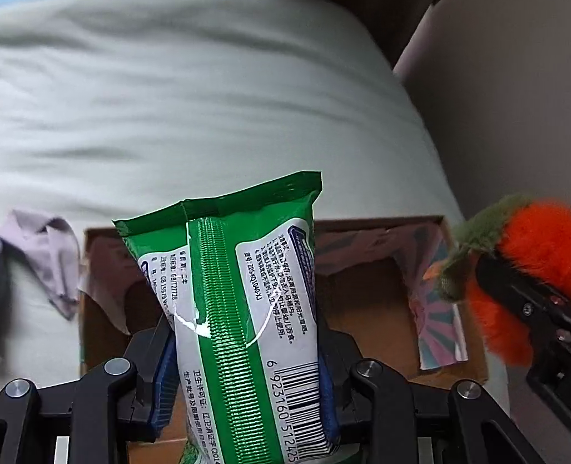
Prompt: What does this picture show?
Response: A black gripper holds a green and white packet with printed text and a barcode above an open cardboard box on a pale sheet, with a fuzzy orange and green object at the right.

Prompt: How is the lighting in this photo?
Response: Somewhat dim and soft

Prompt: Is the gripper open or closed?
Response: Partly open, closed around an item

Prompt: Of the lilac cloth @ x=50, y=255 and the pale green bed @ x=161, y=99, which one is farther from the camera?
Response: pale green bed

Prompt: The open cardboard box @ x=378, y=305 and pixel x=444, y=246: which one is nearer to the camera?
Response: pixel x=444, y=246

